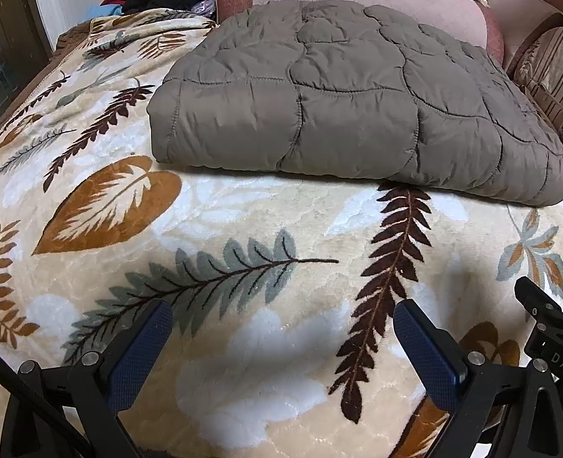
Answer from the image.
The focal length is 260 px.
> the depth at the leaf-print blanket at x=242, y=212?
The depth is 22.1 centimeters.
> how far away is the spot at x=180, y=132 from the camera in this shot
It's roughly 19.3 centimeters from the lens.
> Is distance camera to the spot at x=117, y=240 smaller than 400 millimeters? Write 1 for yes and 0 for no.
1
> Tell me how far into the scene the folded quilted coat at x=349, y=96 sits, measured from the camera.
Estimated at 17.7 centimeters.
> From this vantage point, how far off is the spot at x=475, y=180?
Somewhere near 20.3 centimeters.
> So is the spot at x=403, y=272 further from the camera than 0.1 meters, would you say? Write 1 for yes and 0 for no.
1
